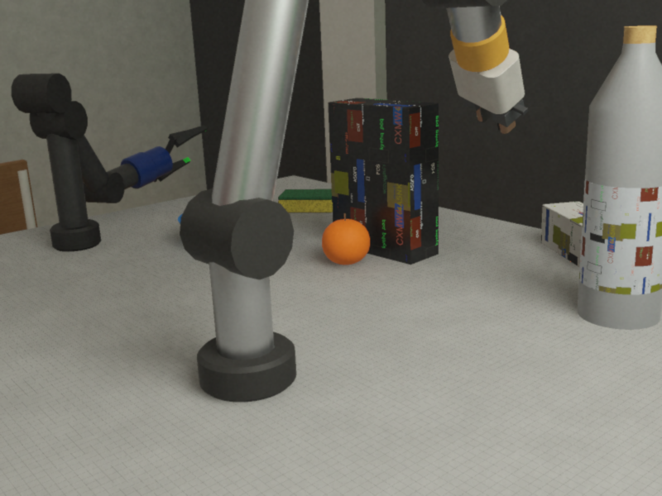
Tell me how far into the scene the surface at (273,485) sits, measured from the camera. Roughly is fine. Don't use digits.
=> Fifty-six centimetres.
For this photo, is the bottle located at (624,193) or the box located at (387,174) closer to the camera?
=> The bottle.
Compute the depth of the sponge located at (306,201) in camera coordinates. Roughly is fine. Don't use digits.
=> One hundred thirty-three centimetres.
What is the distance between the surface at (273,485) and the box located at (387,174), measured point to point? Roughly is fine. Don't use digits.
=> Fifty-six centimetres.
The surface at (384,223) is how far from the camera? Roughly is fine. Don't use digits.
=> One hundred six centimetres.
